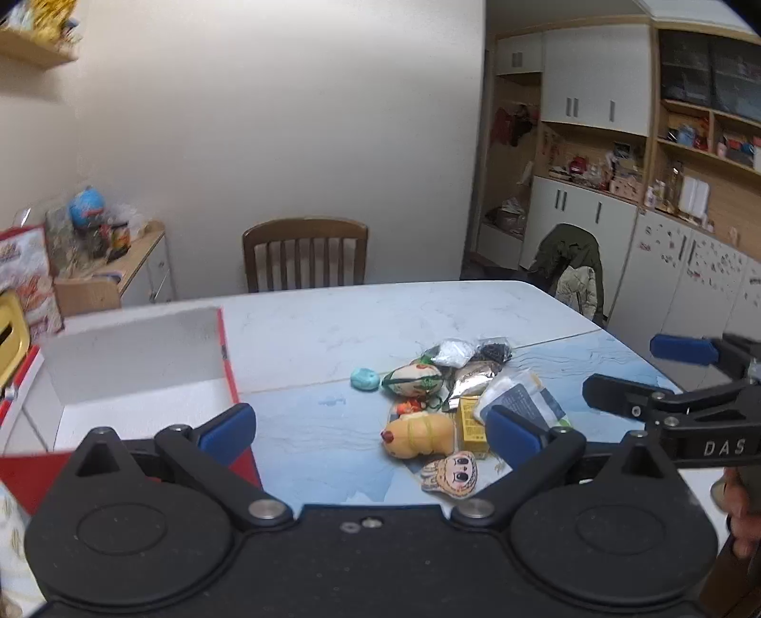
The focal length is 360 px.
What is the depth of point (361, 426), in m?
0.406
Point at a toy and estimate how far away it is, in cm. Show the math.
Position in the image: (416, 434)
Edge pixels: (381, 438), (454, 431)
Size in the image = sqrt((454 - 381)^2 + (438 - 431)^2) = 73 px
Actual size ≈ 7.5 cm
Depth = focal length * actual size / size in the image = 360 * 7.5 / 73 = 37.0 cm
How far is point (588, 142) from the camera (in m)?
2.157
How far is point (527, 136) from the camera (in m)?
2.727
